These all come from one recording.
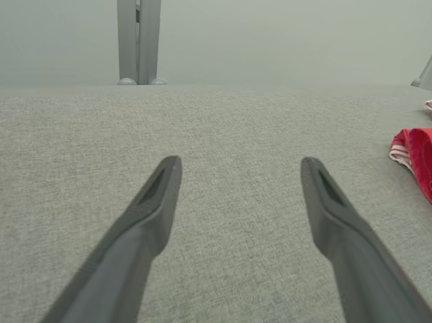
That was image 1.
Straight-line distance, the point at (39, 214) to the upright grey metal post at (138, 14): 48.9 cm.
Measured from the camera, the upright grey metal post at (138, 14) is 55.0 cm away.
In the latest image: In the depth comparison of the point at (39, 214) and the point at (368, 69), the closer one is the point at (39, 214).
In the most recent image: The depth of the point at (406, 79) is 98.5 cm.
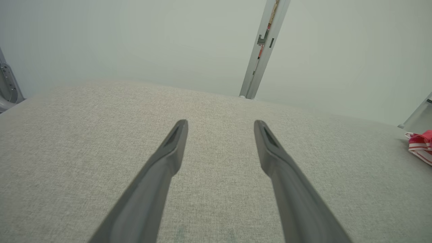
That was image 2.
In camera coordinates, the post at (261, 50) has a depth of 65.8 cm.
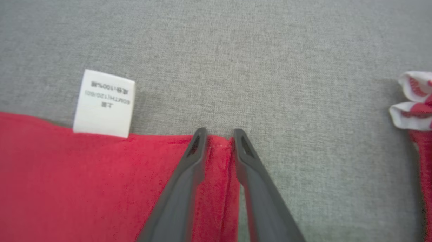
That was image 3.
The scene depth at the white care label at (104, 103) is 8.8 cm.
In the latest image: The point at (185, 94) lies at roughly 11.1 cm from the camera.
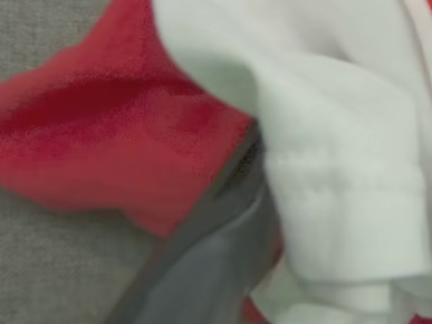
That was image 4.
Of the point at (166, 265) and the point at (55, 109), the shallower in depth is the point at (166, 265).
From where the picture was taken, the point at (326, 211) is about 8.0 cm away.
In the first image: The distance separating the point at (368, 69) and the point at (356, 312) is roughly 97.8 cm.
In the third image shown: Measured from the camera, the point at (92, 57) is 12.0 cm away.
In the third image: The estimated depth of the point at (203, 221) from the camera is 8.4 cm.
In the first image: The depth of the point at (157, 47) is 59.9 cm.
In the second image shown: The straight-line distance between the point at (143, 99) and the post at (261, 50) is 51.7 cm.
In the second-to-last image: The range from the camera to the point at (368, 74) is 12.2 cm.
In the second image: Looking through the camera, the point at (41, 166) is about 18.1 cm away.
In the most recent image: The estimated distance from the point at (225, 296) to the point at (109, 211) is 7.0 cm.
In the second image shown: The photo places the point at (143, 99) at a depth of 33.2 cm.
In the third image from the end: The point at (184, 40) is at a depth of 61.3 cm.
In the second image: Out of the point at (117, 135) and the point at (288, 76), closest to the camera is the point at (117, 135).
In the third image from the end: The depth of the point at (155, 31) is 59.0 cm.
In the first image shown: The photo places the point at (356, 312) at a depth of 6.5 cm.
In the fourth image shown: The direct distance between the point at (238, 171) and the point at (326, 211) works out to 1.6 cm.
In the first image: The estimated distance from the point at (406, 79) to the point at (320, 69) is 41.9 cm.
